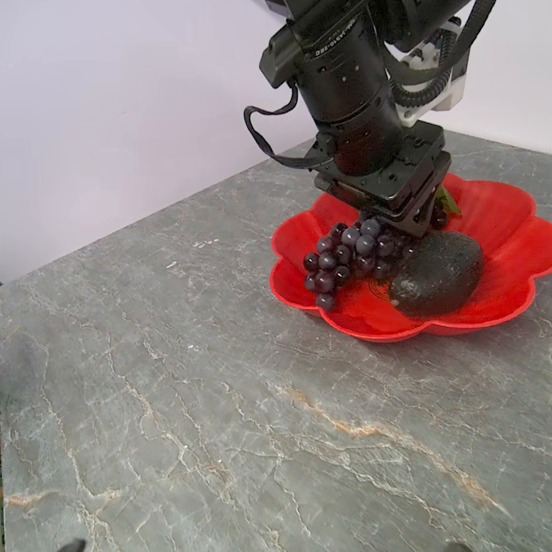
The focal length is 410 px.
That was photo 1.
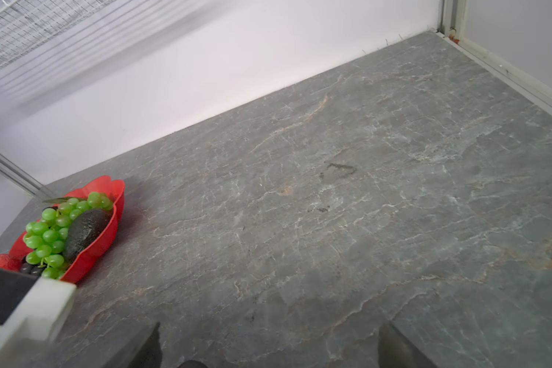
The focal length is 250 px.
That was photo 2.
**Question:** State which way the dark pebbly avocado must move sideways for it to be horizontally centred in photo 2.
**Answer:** right

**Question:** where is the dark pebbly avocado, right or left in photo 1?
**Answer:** right

